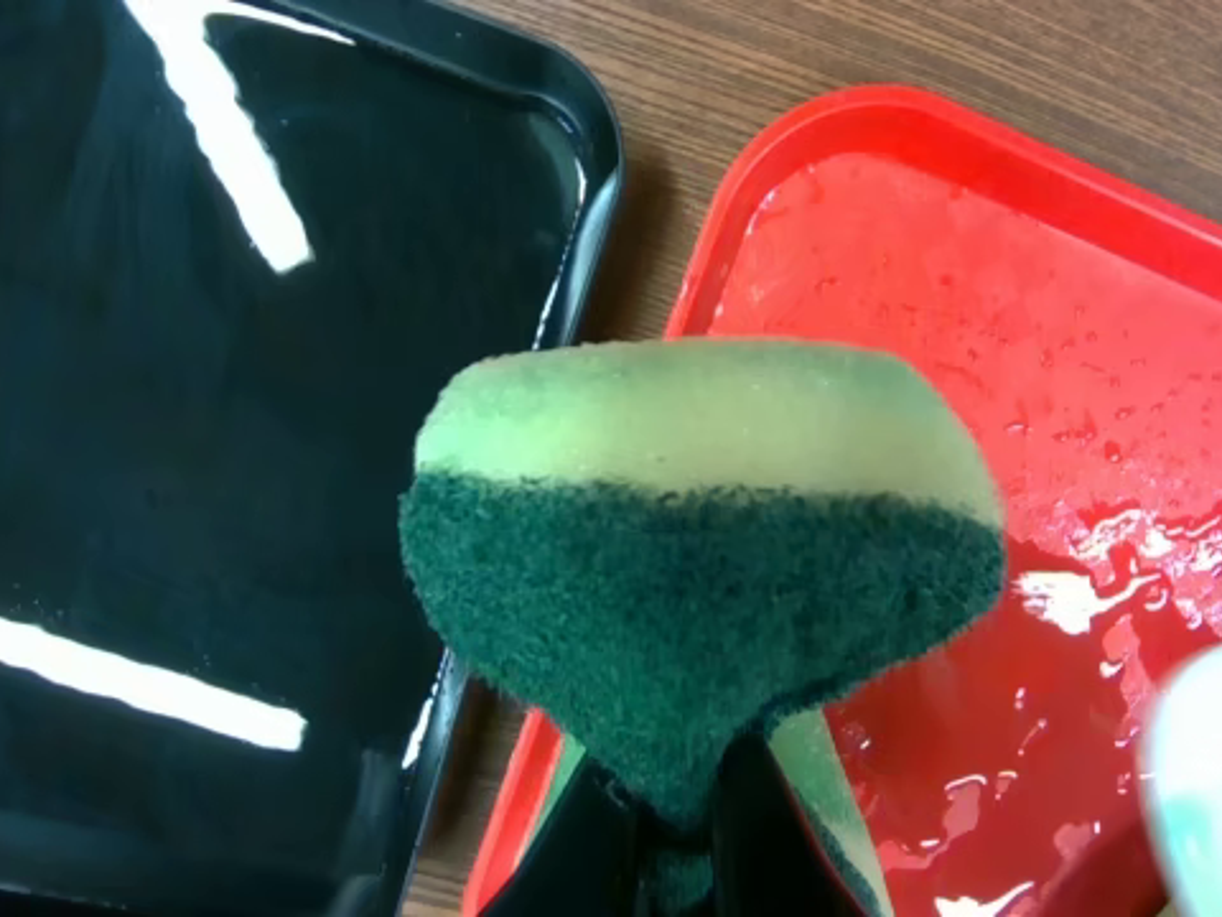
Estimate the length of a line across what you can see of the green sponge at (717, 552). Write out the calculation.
Physical span: about 4.1 cm
Edges: (567, 349), (826, 699)
Span in pixels = sqrt((826 - 567)^2 + (699 - 349)^2) = 435 px
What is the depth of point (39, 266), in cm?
20.7
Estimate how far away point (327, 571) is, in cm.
23.3
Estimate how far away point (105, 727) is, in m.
0.23
